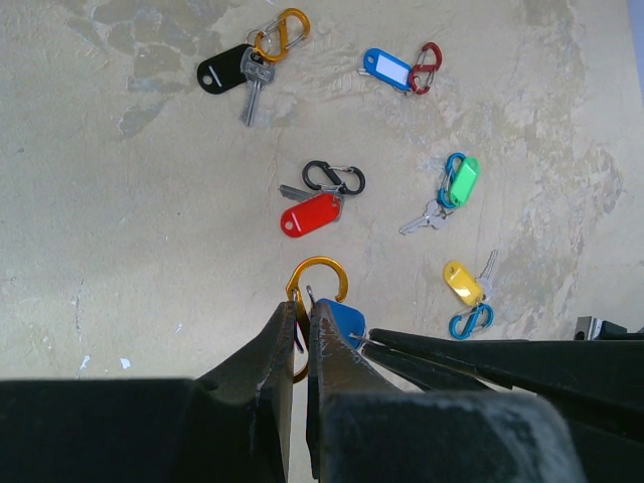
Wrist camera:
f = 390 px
the red key at (320, 210) grasp width (millimetres)	22
the black carabiner at (329, 170) ↔ the yellow key at (459, 279) distance (millimetres)	159
Distance (the red key at (320, 210), the black key at (219, 74)) (millimetres)	115
depth at the red key at (320, 210) (millimetres)	292
real length of the red key at (320, 210) (millimetres)	49
the black key at (219, 74) vs the yellow key at (459, 279) farther	yellow key
